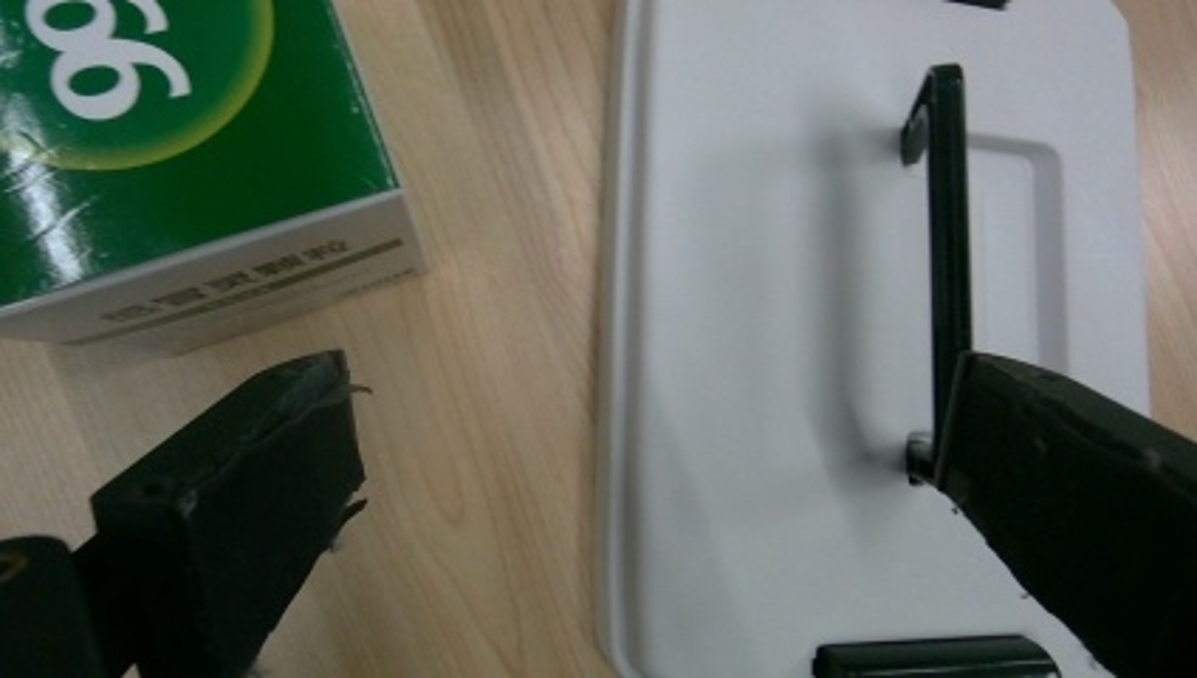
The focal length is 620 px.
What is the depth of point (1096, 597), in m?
0.065
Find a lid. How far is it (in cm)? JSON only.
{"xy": [791, 283], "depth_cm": 17.8}
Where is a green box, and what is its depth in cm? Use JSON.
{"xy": [153, 128], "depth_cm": 10.1}
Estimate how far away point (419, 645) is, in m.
0.172
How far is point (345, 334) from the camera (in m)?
0.175
